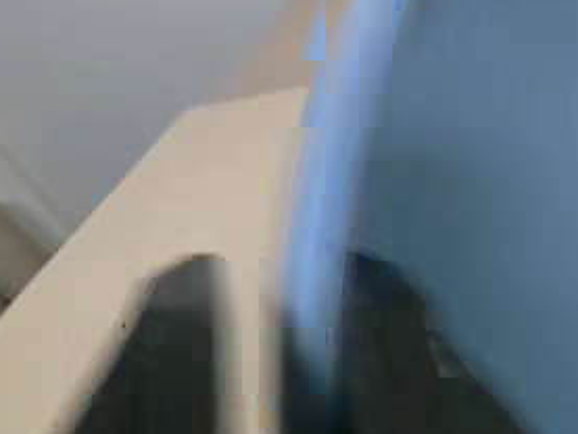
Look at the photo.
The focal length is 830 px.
How far away does the spot at (x=485, y=46) sit from the point where this was shot? Roughly is fine. Spell it out. Thirteen centimetres.
Distance, the spot at (x=512, y=266) to the spot at (x=468, y=111)? Roughly is fine. Spell it out. Three centimetres.
Please give distance of the spot at (x=545, y=128) from the spot at (x=568, y=34). Roughly is fine. Spell it out. Two centimetres.
How far does the spot at (x=568, y=34) lie from the point of view of this shot? Roughly is fine. Spell it out. Fifteen centimetres.
From the camera, how far is the spot at (x=468, y=111)? Roughly is fine. Spell it out. Thirteen centimetres.
Please report the distance between the lens and the spot at (x=510, y=28). Roughly is fine. Spell it out. Fourteen centimetres.
Looking at this photo, what's the depth of the spot at (x=545, y=128)? Roughly is fine. Spell it out. Fourteen centimetres.
Work out how far the spot at (x=372, y=3) is from the spot at (x=485, y=46). Roughly is fine. Spell it out. Five centimetres.
